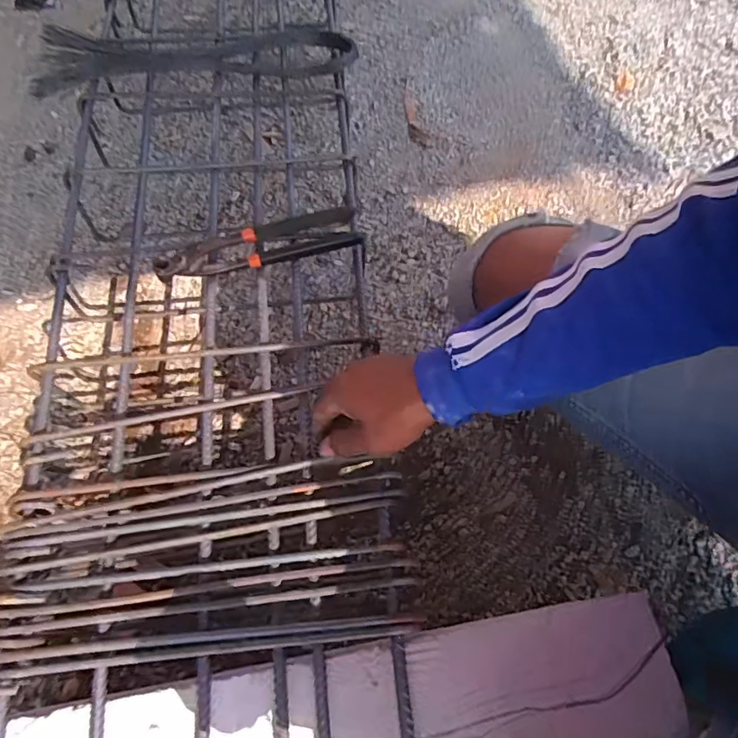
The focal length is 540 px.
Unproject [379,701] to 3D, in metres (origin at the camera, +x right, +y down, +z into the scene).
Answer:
(0.008, 0.254, 0.410)

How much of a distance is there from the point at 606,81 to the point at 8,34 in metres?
1.127

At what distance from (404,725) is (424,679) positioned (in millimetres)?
34

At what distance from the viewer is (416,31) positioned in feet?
3.388

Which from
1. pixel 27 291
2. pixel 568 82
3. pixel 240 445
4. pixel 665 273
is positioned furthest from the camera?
pixel 568 82

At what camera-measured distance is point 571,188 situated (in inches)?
34.66

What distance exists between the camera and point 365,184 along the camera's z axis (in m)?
0.892

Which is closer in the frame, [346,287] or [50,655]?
[50,655]

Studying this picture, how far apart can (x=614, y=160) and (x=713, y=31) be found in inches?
18.35

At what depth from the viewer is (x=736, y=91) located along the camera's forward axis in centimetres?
98.2

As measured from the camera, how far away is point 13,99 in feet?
3.119

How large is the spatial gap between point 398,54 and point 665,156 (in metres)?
0.510

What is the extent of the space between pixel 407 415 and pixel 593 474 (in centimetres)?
39.7

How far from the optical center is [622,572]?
2.088 feet

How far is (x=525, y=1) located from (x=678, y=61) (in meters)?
0.324

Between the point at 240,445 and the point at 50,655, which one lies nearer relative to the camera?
the point at 50,655

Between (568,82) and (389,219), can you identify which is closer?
(389,219)

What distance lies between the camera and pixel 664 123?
3.112 feet

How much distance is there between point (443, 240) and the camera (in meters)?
0.835

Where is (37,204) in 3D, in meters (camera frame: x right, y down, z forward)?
(-0.533, -0.265, 0.865)

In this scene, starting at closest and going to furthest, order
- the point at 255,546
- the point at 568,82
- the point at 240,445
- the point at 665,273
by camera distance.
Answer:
the point at 665,273 < the point at 255,546 < the point at 240,445 < the point at 568,82

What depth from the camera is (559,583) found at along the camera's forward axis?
631mm

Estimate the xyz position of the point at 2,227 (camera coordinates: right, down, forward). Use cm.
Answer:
(-57.7, -22.3, 84.6)
